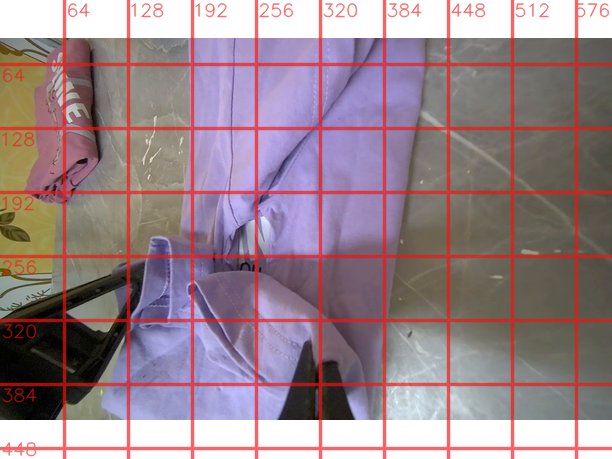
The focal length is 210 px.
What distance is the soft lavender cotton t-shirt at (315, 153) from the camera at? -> 14.4 centimeters
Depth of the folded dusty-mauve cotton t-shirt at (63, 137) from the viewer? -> 33.9 centimeters
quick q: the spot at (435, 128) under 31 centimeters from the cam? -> yep
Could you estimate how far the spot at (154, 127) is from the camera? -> 28.2 centimeters
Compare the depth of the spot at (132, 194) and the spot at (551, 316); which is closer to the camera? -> the spot at (551, 316)
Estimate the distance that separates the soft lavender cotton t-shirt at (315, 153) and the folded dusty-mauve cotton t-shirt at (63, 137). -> 44.7 centimeters
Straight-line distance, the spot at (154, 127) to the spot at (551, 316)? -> 40.1 centimeters
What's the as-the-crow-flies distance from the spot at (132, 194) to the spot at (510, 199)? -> 40.2 centimeters
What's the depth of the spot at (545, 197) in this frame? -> 10.4 centimeters
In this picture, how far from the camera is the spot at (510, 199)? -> 11.1 centimeters
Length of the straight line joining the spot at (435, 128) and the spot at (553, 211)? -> 6.9 centimeters
